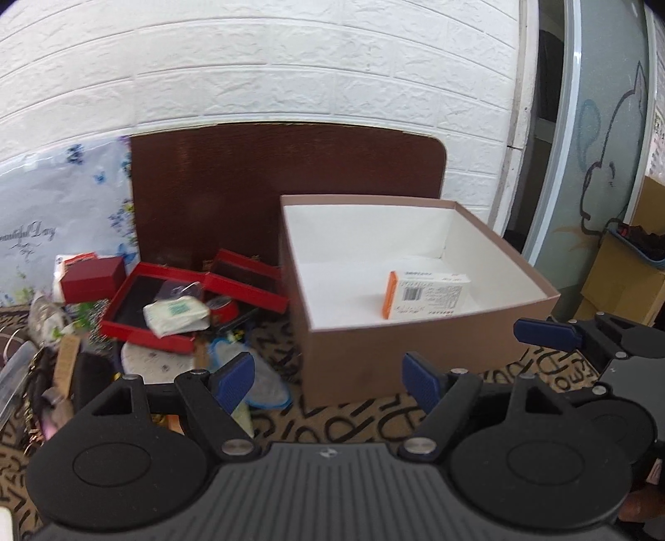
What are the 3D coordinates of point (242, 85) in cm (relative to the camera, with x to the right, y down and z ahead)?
(-11.8, -27.2, 35.6)

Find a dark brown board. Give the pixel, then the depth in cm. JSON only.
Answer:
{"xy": [286, 187], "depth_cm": 42.1}

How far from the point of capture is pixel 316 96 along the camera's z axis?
0.394 m

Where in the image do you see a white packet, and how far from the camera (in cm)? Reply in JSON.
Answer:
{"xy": [176, 316], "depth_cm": 25.6}

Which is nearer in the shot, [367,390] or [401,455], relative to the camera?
[401,455]

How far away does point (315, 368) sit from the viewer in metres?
0.248

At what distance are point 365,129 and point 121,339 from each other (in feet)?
1.326

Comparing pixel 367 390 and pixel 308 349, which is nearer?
pixel 308 349

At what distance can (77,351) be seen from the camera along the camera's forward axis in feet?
0.858

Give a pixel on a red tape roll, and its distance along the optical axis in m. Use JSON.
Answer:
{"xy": [224, 307], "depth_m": 0.333}

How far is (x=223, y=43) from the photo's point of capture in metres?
0.311

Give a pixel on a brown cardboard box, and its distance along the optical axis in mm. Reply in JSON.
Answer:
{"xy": [374, 353], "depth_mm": 249}

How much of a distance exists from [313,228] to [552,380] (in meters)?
0.409

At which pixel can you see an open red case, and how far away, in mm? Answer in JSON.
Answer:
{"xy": [131, 306], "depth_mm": 287}

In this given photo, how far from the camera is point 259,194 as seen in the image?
0.415 meters

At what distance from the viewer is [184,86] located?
329mm

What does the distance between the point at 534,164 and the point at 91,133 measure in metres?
1.925

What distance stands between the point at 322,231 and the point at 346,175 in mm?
92

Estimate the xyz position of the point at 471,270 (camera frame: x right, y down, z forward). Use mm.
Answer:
(230, -19, 459)

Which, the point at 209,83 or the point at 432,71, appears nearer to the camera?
the point at 209,83

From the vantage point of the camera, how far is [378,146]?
42.0cm

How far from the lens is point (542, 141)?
137.3cm

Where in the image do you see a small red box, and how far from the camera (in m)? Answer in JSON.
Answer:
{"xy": [92, 279], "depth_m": 0.281}
